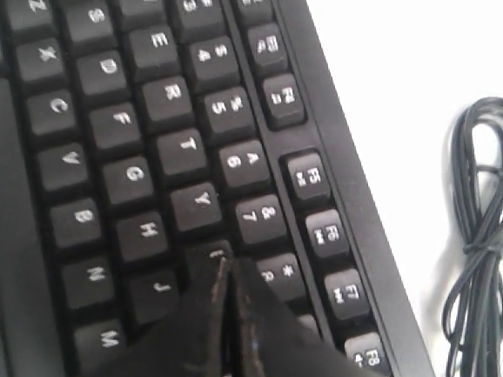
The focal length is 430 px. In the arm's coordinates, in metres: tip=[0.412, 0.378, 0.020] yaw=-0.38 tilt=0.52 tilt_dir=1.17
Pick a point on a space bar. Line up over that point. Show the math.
Space bar: at (34, 353)
Going straight down, the gripper lands at: (227, 308)
Offset right in the picture ≈ -0.057 m
Offset up in the picture ≈ -0.013 m
Picture right, in the arm's axes = (cos(yaw), sin(yaw)) = (cos(-0.38), sin(-0.38)) = (0.929, -0.371)
Picture up, in the arm's axes = (-sin(yaw), cos(yaw)) = (0.371, 0.929)
Move = offset right · picture right + offset up · picture up = -0.057 · (0.929, -0.371) + (-0.013) · (0.371, 0.929) = (-0.058, 0.009) m
Goal = tip + move = (0.412, 0.378) + (-0.058, 0.009) = (0.354, 0.387) m
Distance to move = √((-0.058)² + 0.009²) = 0.059 m
Lined up before moving (within 0.02 m)? 0.059 ≥ 0.02, so no
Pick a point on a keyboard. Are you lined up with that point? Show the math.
Keyboard: at (134, 139)
Going straight down, the gripper lands at: (227, 308)
Offset right in the picture ≈ -0.032 m
Offset up in the picture ≈ 0.053 m
Picture right, in the arm's axes = (cos(yaw), sin(yaw)) = (cos(-0.38), sin(-0.38)) = (0.929, -0.371)
Picture up, in the arm's axes = (-sin(yaw), cos(yaw)) = (0.371, 0.929)
Move = offset right · picture right + offset up · picture up = -0.032 · (0.929, -0.371) + 0.053 · (0.371, 0.929) = (-0.010, 0.061) m
Goal = tip + move = (0.412, 0.378) + (-0.010, 0.061) = (0.402, 0.439) m
Distance to move = √((-0.010)² + 0.061²) = 0.062 m
Lined up (within 0.02 m)? 0.062 ≥ 0.02, so no
